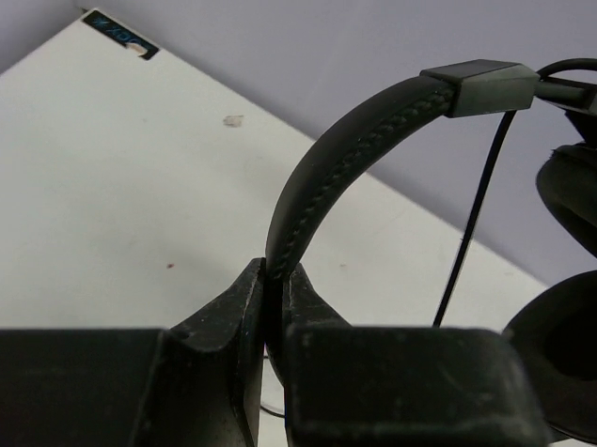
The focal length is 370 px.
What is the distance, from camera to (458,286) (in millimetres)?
527

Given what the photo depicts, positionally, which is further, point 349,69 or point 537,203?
point 537,203

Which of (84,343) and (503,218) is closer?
(84,343)

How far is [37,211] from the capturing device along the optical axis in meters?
0.407

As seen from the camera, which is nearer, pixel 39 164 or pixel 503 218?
pixel 39 164

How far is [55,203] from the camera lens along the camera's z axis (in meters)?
0.417

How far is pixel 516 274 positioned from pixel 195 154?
1.664ft

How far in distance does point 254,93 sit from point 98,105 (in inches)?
8.68

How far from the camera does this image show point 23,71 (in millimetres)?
472

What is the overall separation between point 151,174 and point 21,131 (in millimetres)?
161

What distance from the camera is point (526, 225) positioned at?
0.561 metres

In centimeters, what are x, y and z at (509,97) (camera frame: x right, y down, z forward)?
(6.1, -3.7, 10.8)

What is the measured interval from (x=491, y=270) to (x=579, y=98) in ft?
1.627

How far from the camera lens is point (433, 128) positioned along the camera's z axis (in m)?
0.502

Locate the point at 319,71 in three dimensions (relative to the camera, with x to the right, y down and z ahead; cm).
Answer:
(2.8, -20.8, 50.7)

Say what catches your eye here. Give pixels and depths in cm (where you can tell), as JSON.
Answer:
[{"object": "thin black cable", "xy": [469, 234]}, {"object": "earcup", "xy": [571, 328], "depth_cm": 16.9}]

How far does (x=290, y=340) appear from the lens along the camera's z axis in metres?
0.033

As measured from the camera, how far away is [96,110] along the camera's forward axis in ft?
1.569
